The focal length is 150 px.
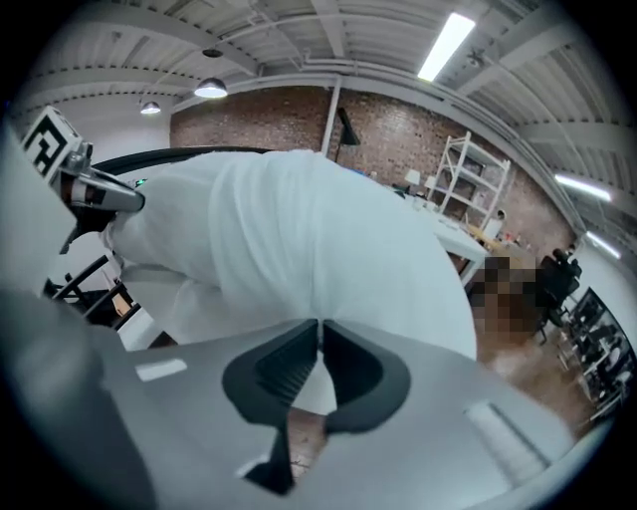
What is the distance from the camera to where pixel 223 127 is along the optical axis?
8.959 feet

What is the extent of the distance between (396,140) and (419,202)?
2.139m

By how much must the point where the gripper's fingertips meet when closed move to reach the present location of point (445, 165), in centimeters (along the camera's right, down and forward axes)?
(219.6, -148.6, 187.1)

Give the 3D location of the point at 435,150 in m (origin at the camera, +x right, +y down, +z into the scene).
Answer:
(2.045, -1.720, 1.998)

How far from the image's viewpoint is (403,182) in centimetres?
244.1

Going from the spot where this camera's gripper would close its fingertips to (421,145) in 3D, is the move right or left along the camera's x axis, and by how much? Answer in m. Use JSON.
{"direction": "right", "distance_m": 1.789}

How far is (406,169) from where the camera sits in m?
2.323

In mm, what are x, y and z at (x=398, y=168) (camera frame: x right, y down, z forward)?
(1416, -1427, 2357)

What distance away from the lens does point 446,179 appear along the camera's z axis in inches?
84.20

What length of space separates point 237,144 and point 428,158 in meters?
4.077

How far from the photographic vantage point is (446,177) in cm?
212.6

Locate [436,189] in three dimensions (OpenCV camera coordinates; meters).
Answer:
(2.161, -1.079, 2.285)

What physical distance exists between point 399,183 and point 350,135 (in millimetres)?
2201

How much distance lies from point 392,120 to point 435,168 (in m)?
1.157

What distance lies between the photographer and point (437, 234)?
662 mm

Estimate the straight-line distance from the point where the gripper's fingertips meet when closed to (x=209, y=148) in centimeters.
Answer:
115.5

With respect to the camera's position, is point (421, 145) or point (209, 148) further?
point (421, 145)

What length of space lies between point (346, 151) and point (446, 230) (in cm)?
240.4

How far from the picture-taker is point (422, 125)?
186.3 cm

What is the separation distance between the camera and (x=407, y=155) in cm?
220.8

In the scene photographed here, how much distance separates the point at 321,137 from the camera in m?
2.470

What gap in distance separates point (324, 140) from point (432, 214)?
2256 millimetres
